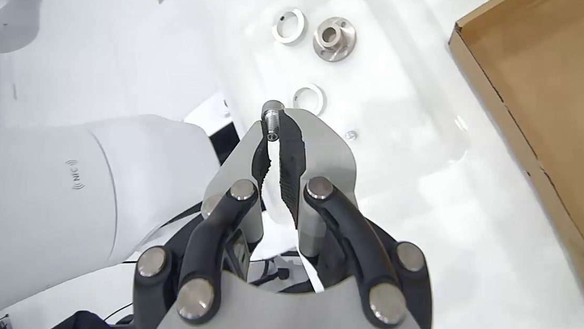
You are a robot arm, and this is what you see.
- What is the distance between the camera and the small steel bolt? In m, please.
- 0.129 m
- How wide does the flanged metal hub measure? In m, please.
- 0.058 m
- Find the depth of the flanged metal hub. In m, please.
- 0.305 m
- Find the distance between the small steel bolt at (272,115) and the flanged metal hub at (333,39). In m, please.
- 0.212 m
